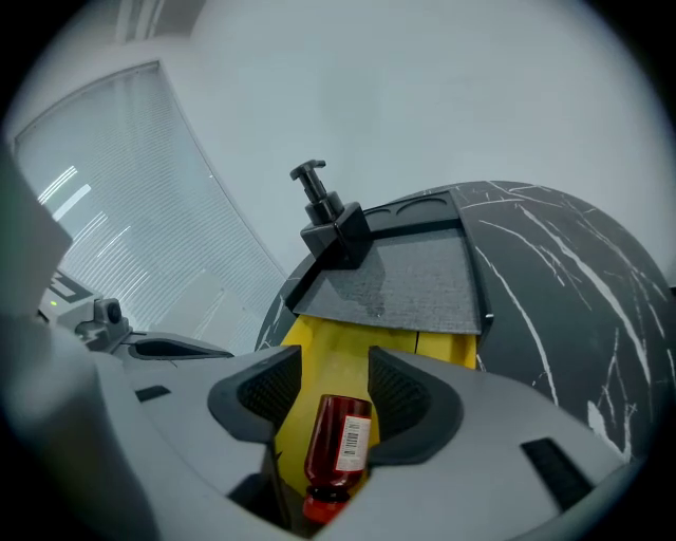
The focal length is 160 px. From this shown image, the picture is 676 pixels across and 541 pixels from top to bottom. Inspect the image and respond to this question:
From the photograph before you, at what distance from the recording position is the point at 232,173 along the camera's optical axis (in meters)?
0.748

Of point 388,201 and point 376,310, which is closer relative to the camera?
point 376,310

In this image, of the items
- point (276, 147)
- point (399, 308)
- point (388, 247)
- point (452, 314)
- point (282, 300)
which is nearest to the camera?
point (452, 314)

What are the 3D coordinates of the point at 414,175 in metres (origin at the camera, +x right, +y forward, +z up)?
(0.291, 0.522, 0.350)

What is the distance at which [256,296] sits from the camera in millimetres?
948

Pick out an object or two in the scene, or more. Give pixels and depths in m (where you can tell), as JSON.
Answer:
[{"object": "black pump dispenser", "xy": [317, 196], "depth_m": 0.182}, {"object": "yellow box", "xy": [443, 348]}, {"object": "grey mat", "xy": [408, 279], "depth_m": 0.151}, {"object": "small bottle", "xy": [338, 439]}, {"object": "table", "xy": [571, 275]}]

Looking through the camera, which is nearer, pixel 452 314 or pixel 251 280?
pixel 452 314

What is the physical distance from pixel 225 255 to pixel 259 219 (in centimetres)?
29.2

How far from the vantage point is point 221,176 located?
75.3cm

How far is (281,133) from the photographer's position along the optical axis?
22.35 inches

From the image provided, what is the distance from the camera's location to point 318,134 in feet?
1.781

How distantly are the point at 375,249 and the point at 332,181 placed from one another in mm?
596

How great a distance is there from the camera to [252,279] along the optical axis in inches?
37.03

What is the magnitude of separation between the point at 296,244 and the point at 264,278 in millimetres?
326

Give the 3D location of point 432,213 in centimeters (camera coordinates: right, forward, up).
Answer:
(11.7, 17.4, 6.7)

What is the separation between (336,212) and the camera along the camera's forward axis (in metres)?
0.186

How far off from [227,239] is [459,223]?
1035 mm

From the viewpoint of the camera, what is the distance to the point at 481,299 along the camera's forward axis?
9.5 cm
